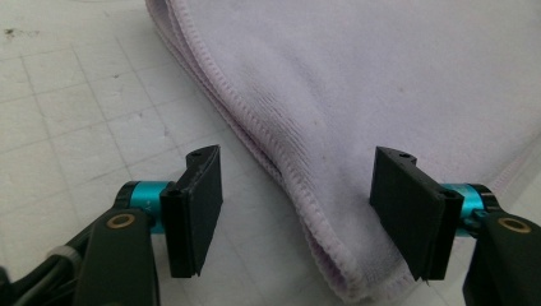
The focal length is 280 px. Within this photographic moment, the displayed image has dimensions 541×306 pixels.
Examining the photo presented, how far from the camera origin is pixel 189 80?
0.135 m

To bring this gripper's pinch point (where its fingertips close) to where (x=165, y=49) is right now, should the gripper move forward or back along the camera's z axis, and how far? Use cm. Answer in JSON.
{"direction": "forward", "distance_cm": 2.9}

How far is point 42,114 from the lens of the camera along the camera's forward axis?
0.357 ft

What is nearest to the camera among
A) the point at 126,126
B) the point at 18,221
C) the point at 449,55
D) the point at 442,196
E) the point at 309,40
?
the point at 442,196

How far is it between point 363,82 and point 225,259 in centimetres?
10.5

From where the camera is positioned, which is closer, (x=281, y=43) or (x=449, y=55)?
(x=281, y=43)

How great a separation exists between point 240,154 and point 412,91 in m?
0.103

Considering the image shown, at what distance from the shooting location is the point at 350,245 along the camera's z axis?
0.084 m

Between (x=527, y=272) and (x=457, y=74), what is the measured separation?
0.160 m

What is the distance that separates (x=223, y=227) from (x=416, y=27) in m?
0.182

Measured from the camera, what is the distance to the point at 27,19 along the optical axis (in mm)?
133

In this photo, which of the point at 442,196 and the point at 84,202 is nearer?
the point at 442,196

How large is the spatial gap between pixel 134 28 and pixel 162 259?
4.82 inches

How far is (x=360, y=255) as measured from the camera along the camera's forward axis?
0.272ft

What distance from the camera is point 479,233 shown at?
6.2 centimetres

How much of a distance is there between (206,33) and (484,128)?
15.3 cm

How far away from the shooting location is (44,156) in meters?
0.100

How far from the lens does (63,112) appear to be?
0.111 m

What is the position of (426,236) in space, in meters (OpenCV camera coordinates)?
(0.038, 0.020, 0.067)

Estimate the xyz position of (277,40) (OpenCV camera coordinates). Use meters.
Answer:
(0.003, -0.053, 0.130)

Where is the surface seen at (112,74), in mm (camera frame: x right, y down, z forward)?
(-73, -36, 127)

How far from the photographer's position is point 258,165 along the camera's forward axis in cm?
11.9

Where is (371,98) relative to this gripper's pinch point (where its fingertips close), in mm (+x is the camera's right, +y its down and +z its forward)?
(40, -34, 21)

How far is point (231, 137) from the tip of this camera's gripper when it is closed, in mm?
32

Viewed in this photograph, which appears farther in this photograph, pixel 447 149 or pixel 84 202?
pixel 447 149

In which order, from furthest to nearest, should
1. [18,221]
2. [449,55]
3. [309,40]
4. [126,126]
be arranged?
[449,55] > [309,40] > [126,126] > [18,221]

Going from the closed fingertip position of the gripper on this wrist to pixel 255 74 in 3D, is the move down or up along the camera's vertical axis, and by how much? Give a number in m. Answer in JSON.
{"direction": "up", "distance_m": 0.037}
